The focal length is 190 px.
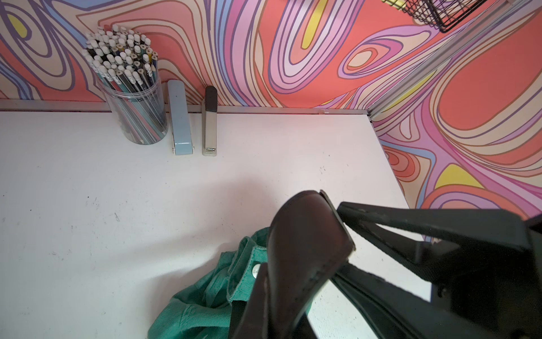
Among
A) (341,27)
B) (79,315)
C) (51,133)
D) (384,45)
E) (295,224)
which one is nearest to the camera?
(295,224)

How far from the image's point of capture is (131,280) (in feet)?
1.041

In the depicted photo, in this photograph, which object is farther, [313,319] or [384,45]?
[384,45]

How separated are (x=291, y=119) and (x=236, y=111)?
0.561ft

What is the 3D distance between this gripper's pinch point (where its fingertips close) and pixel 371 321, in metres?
0.056

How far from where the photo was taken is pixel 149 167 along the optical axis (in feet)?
1.277

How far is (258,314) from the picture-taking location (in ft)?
0.209

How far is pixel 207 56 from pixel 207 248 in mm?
372

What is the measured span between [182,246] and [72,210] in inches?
7.37

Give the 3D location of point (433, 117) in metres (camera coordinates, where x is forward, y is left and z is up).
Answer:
(0.619, -0.528, 0.150)

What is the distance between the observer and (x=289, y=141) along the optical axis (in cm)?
55.5

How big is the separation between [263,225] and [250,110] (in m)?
0.311

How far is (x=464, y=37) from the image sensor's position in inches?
20.73

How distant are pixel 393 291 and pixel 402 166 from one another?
77.5 cm

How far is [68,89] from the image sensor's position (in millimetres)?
367

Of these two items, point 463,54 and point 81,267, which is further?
point 463,54

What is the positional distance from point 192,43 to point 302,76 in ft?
0.944

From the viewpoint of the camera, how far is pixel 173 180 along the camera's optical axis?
1.304 feet

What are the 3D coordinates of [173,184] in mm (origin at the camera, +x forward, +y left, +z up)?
(395, 206, -34)

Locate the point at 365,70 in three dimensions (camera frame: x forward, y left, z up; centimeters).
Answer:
(57.5, -28.2, 27.4)

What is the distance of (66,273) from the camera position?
11.52 inches

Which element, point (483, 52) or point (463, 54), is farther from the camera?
point (463, 54)

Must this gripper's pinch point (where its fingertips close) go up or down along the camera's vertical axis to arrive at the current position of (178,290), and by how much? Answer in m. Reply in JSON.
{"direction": "down", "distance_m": 0.155}

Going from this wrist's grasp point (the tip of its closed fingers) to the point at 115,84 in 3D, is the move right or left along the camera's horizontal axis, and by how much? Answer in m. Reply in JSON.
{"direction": "left", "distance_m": 0.215}

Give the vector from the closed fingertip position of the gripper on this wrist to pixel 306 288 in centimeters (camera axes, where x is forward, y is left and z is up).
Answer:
(-3.0, -1.2, 1.1)

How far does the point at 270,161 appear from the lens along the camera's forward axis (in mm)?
507

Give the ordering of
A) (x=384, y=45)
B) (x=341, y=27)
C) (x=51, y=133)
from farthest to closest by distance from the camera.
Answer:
(x=384, y=45) > (x=341, y=27) > (x=51, y=133)
